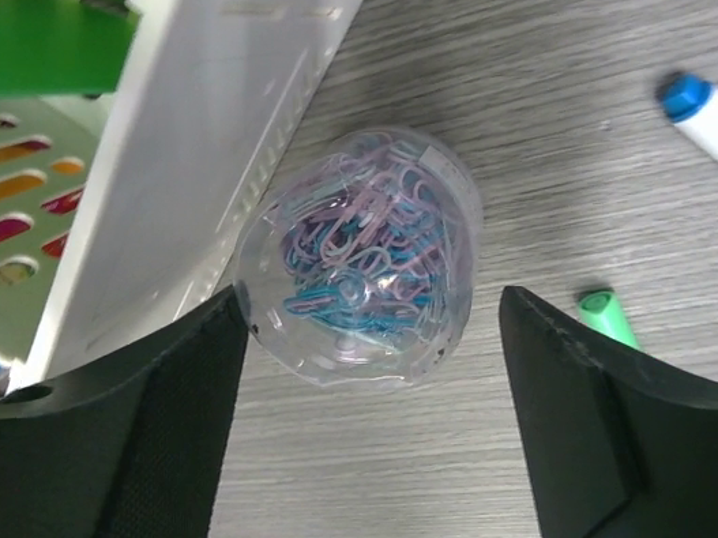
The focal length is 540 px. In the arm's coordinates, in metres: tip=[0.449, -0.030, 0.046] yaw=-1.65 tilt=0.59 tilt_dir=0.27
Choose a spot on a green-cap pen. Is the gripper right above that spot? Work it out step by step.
Green-cap pen: at (601, 312)
Going straight down, the gripper lands at: (380, 293)
Gap right in the picture ≈ 0.062 m
Gap up in the picture ≈ -0.010 m
Picture right, in the arm's axes = (cos(yaw), sin(yaw)) = (cos(-1.65), sin(-1.65)) = (-0.079, -0.997)
Picture up, in the arm's axes = (-sin(yaw), cos(yaw)) = (0.997, -0.079)
Move = gap right × picture right + gap up × picture up = 0.062 × (-0.079, -0.997) + (-0.010) × (0.997, -0.079) = (-0.015, -0.061) m
Target = tip + move = (0.449, -0.030) + (-0.015, -0.061) = (0.434, -0.091) m
Length of the move = √((-0.015)² + (-0.061)²) = 0.063 m
Lined up (within 0.02 m)? 0.063 ≥ 0.02, so no
